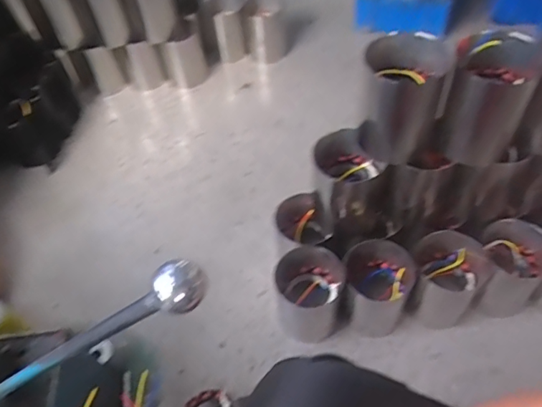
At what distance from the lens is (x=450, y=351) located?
0.888 m

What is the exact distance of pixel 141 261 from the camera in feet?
3.344

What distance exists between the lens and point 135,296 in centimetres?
99.7

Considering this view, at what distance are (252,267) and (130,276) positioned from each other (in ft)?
0.855

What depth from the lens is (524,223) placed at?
2.782ft

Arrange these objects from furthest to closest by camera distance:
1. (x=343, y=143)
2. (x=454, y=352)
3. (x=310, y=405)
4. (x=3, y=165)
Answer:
1. (x=3, y=165)
2. (x=454, y=352)
3. (x=343, y=143)
4. (x=310, y=405)

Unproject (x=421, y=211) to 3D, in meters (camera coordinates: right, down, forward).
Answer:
(0.289, 0.016, 0.914)

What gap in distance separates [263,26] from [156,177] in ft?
1.877

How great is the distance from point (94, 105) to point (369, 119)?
3.115ft

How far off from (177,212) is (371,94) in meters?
0.575

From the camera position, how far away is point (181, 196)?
3.787 ft

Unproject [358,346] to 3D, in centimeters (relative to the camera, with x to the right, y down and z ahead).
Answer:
(16.3, 26.5, 88.5)

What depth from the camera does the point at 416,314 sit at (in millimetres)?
921

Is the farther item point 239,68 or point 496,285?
point 239,68

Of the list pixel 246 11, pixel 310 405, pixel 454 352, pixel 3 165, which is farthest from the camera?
pixel 246 11

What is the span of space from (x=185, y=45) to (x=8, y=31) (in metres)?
0.465

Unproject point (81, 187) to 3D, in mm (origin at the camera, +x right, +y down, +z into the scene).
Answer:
(-476, -41, 1198)

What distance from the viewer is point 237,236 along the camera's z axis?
1.021m

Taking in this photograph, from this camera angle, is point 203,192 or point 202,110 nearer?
point 203,192

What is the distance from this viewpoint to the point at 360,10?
1.647 m

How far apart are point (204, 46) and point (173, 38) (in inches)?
7.53

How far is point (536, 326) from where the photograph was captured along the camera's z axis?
89.8 cm
